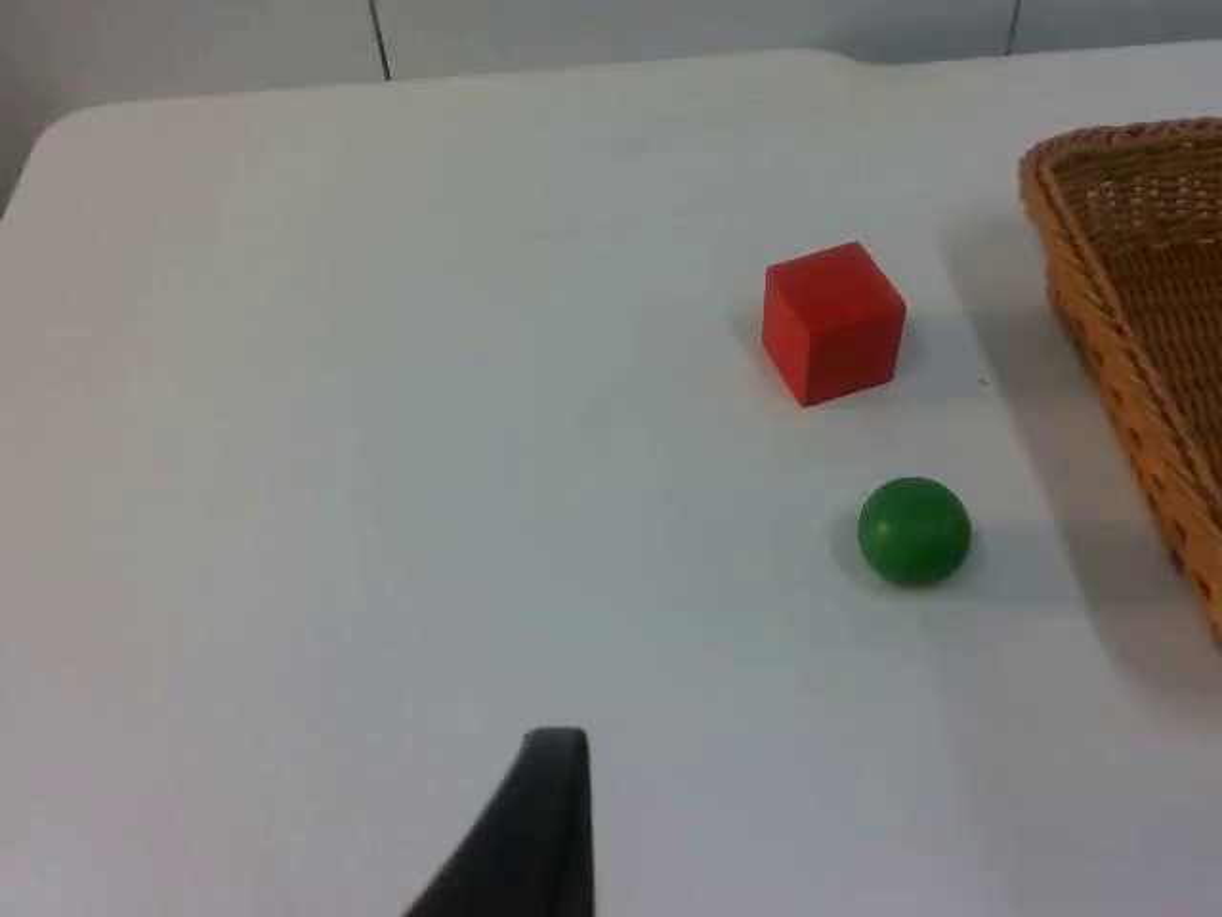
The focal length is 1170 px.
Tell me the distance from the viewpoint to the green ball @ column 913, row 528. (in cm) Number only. 45.4
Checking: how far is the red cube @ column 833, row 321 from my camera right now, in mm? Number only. 513
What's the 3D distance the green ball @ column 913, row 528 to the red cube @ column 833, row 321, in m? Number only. 0.108
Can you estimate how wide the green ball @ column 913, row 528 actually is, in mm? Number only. 43
